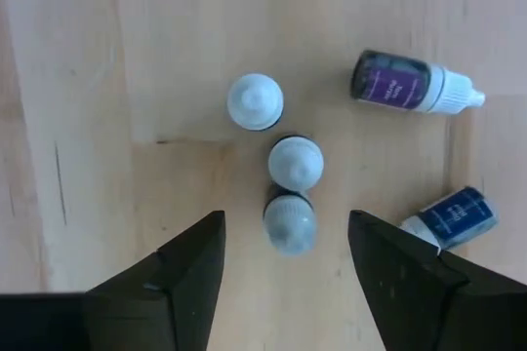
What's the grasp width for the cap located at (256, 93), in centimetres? about 1.6 centimetres
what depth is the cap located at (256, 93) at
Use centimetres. about 9.0 centimetres
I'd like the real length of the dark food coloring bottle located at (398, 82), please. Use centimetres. about 5.0 centimetres
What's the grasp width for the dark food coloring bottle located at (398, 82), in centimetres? about 1.7 centimetres
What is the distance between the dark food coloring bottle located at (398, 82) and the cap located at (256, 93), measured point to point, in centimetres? about 5.5 centimetres
